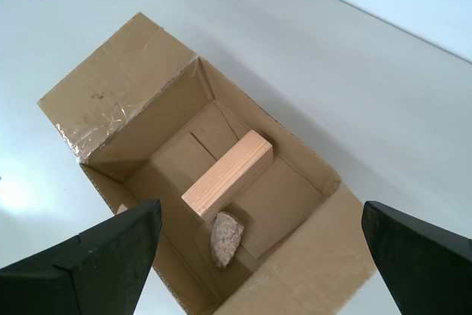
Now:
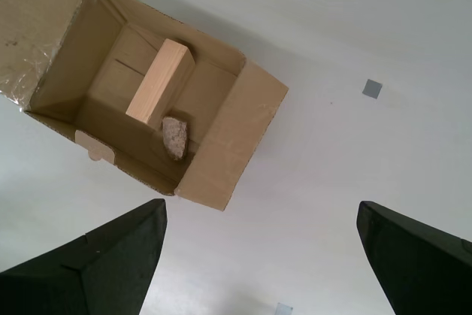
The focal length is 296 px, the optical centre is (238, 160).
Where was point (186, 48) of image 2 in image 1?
[270, 146]
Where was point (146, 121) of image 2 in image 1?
[200, 213]
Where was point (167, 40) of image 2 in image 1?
[252, 131]
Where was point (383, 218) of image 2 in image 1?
on the gripper
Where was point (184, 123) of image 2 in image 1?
[241, 227]
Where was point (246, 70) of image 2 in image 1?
[339, 196]
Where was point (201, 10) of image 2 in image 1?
[294, 107]
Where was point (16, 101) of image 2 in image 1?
[76, 152]
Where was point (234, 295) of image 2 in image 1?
out of view
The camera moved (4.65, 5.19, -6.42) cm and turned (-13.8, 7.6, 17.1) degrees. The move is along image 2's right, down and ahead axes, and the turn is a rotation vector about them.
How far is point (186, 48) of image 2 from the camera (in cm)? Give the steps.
Match in image 1: (270, 146)
Lens distortion: small
With the camera's turn undone = (270, 146) rotated by (13.8, -7.6, -17.1) degrees = (215, 70)
Disparity in x = 215 - 186 = 29 px
Pixels from centre = 215 - 238 = -23 px
Depth = (focal length * move right - pixels from centre * move ahead) / disparity = (296 * 4.65 - (-23) * (-6.42)) / 29 = (1376.4 - 147.66) / 29 = 1228.74 / 29 = 42.4 cm
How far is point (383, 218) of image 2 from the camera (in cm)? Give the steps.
Match in image 1: it moves with the camera, so can't triangulate
Depth by eye ~ 9.1 cm
